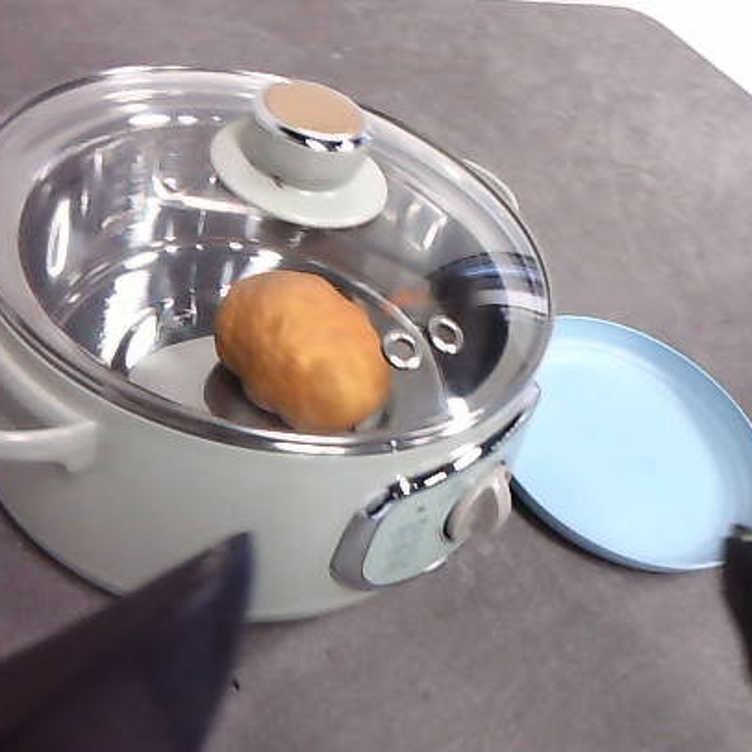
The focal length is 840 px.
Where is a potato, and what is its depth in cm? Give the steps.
Pixel: (302, 349)
Edges: (245, 392), (359, 307)
Apparent size = √((359 − 245)² + (392 − 307)²) = 142 px
Real size ≈ 6.4 cm
Distance = focal length × real size ÷ apparent size = 840 × 6.4 ÷ 142 = 37.9 cm
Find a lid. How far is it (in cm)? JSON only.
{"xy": [110, 232], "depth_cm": 38.4}
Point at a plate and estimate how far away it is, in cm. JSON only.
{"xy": [639, 463], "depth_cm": 52.5}
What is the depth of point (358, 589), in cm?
34.9
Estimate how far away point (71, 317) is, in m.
0.37
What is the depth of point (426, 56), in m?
0.83
